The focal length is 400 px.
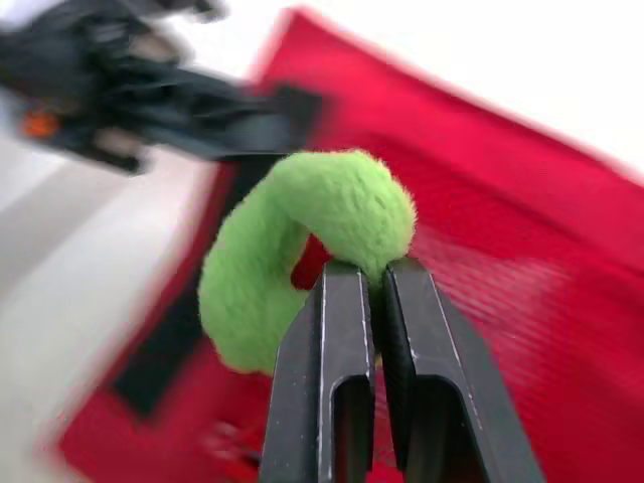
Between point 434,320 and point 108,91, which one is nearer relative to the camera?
point 434,320

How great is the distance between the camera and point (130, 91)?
153 mm

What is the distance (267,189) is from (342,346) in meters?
0.059

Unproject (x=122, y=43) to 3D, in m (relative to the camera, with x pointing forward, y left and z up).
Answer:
(0.157, 0.080, 0.079)

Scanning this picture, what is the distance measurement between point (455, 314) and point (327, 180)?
1.65 inches

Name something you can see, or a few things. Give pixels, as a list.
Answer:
- green ring (342,201)

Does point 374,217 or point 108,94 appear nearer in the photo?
point 374,217

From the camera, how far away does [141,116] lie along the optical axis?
154 millimetres

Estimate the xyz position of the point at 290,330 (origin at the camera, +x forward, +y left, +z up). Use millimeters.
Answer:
(67, 5, -15)

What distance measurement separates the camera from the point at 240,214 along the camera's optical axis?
4.40 inches

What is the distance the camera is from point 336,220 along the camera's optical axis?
0.088 meters

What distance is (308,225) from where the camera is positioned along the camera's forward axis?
0.097 metres

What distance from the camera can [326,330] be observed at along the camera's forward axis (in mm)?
65

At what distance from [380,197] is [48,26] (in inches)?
5.79

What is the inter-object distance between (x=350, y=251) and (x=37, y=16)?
156 millimetres

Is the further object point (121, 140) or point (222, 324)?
point (121, 140)

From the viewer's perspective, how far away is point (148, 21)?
0.170 m

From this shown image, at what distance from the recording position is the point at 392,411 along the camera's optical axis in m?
0.070
